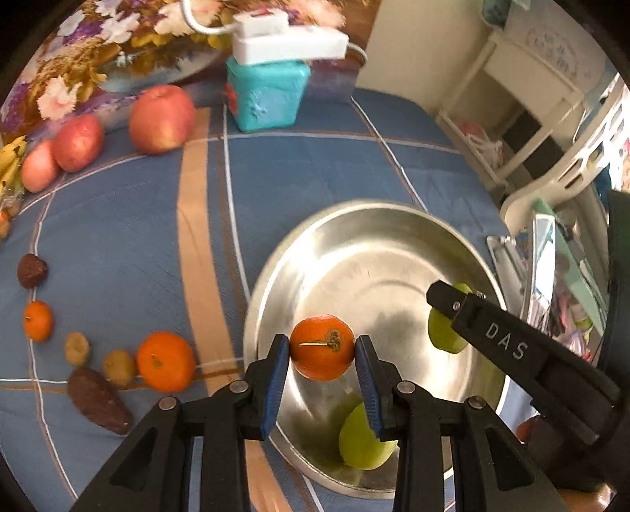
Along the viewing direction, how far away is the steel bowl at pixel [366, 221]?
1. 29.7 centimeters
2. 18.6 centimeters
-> 2. 18.6 centimeters
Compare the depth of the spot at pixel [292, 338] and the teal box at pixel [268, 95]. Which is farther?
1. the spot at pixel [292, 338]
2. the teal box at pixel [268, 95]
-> 2. the teal box at pixel [268, 95]
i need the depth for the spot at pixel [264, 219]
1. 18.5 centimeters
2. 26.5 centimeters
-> 1. 18.5 centimeters
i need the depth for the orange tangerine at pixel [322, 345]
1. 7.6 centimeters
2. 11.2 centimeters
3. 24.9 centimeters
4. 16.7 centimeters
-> 2. 11.2 centimeters
